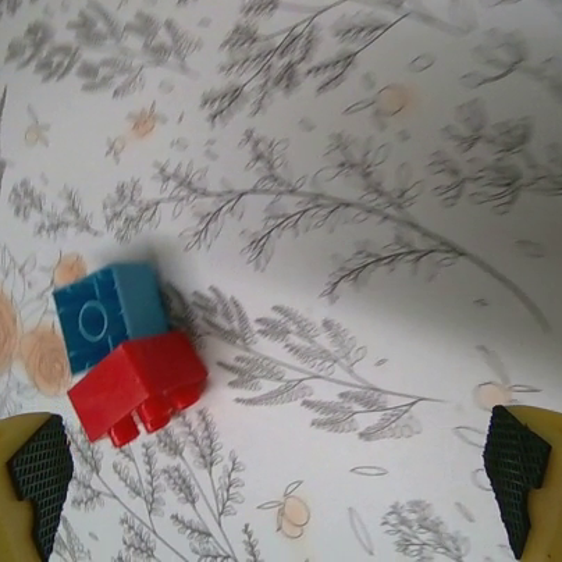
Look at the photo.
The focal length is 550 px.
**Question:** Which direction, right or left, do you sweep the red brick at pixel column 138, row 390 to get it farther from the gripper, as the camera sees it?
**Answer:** left

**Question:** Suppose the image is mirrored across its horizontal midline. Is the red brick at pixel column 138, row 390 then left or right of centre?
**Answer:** left

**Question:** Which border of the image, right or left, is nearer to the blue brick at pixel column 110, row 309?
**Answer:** left

